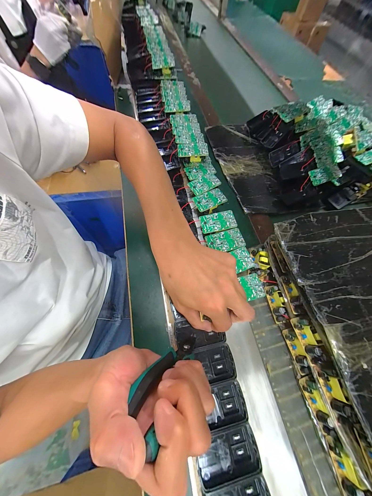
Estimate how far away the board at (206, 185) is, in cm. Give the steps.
Endpoints: (190, 190), (218, 178)
Actual size ≈ 6.1 cm
Size in pixels = √((218 − 190)² + (190 − 178)²) = 30 px
Focal length ≈ 170 px
Distance = focal length × actual size / size in pixels = 170 × 6.1 / 30 = 34.6 cm
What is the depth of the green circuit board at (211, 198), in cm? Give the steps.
Endpoints: (195, 206), (224, 195)
Actual size ≈ 6.0 cm
Size in pixels = √((224 − 195)² + (206 − 195)²) = 31 px
Distance = focal length × actual size / size in pixels = 170 × 6.0 / 31 = 32.9 cm
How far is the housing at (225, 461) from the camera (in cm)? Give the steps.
Endpoints: (197, 467), (256, 444)
Actual size ≈ 7.3 cm
Size in pixels = √((256 − 197)² + (467 − 444)²) = 63 px
Distance = focal length × actual size / size in pixels = 170 × 7.3 / 63 = 19.7 cm
